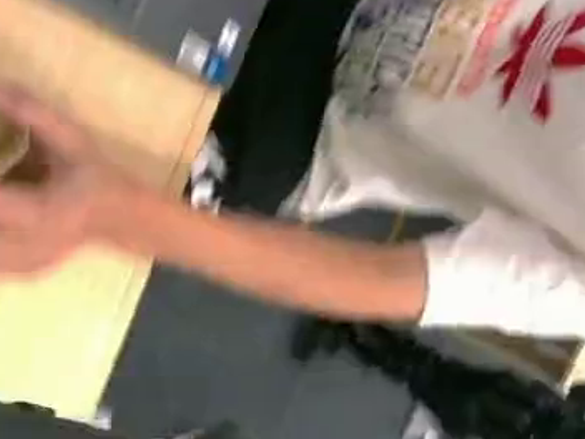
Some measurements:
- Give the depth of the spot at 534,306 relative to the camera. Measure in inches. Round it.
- That's 24 inches.
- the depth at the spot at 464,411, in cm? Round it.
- 191 centimeters, roughly.
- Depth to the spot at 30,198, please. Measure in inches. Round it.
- It's roughly 17 inches from the lens.
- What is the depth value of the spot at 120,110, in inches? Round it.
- Roughly 20 inches from the viewpoint.
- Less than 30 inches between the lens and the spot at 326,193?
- no
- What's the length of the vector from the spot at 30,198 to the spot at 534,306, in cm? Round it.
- Around 42 centimeters, point to point.
